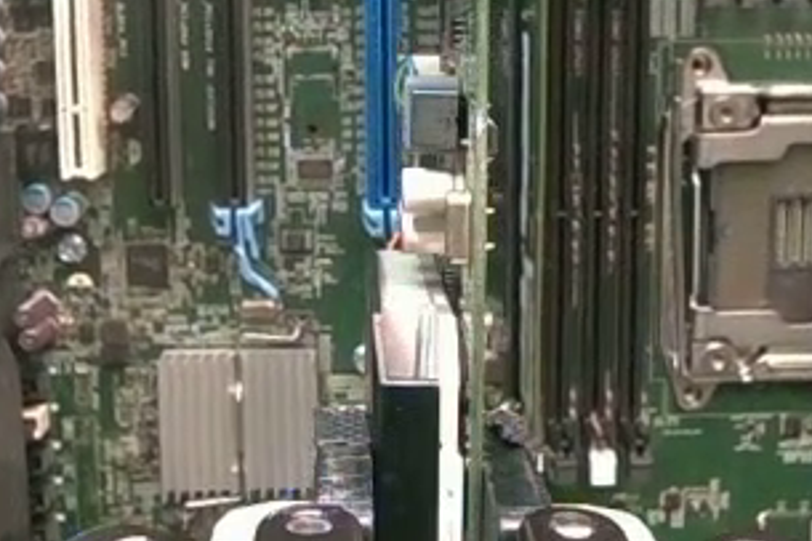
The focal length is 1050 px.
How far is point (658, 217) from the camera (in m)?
0.29
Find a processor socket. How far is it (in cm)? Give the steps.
Pixel: (797, 185)
Edges: (797, 83), (797, 379)
Size in the image = 379 − 83 = 296 px
True size ≈ 8.3 cm
Depth = focal length × true size ÷ size in the image = 1050 × 8.3 ÷ 296 = 29.4 cm
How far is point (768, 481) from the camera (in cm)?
30.3
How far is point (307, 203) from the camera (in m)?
0.29
